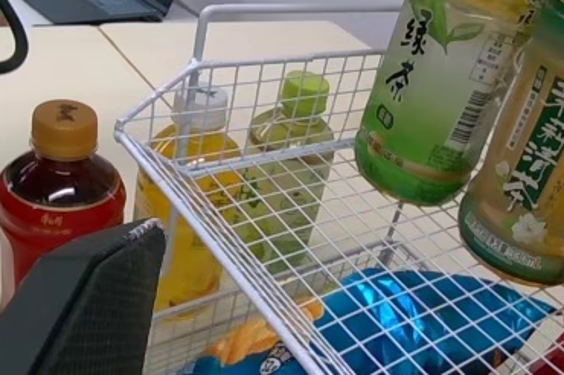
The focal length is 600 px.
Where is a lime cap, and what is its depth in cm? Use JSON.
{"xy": [302, 96], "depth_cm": 37.3}
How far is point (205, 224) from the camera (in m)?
0.212
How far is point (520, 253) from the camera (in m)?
0.251
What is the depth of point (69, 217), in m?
0.289
